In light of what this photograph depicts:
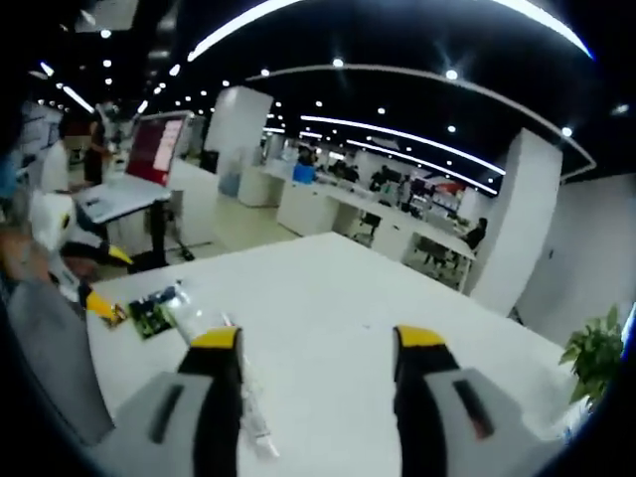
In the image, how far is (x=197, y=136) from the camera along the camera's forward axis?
12.636ft

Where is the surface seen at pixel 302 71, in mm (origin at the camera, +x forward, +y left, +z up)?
(2724, 272, 2857)

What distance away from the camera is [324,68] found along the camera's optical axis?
7.860 ft

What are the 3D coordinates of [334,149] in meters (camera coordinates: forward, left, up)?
(4.911, -0.402, 2.215)

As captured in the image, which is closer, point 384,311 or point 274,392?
point 274,392

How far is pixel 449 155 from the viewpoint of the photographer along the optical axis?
435.1 centimetres

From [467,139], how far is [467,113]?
1.082m

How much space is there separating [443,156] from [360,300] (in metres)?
5.477

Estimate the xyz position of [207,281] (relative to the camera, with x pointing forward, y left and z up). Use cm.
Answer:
(49.2, 29.8, -11.9)

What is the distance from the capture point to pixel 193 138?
3803 mm

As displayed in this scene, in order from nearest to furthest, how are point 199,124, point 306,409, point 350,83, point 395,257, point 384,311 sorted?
point 306,409 < point 384,311 < point 395,257 < point 350,83 < point 199,124

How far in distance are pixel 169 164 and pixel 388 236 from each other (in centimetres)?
224.0

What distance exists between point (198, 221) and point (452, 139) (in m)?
5.017

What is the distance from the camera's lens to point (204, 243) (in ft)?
6.814

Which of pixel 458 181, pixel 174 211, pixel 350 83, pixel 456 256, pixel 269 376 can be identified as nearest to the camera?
pixel 269 376

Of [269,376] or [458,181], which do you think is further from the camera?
[458,181]

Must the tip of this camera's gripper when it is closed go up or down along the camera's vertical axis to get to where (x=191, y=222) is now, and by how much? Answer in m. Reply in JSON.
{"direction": "up", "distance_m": 0.213}

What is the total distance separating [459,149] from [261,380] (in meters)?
5.307

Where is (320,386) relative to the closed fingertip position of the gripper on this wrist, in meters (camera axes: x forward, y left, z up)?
(0.179, 0.008, -0.214)

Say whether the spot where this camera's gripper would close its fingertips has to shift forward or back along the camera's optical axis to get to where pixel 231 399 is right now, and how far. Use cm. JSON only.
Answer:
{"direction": "back", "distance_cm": 7.0}

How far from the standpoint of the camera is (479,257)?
2.163 meters

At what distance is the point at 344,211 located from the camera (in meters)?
3.292

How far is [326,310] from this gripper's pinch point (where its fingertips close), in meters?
0.424

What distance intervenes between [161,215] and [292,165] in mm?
3118

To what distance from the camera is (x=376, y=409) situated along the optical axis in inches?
10.57

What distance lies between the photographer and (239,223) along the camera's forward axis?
2962 mm

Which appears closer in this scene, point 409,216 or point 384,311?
point 384,311
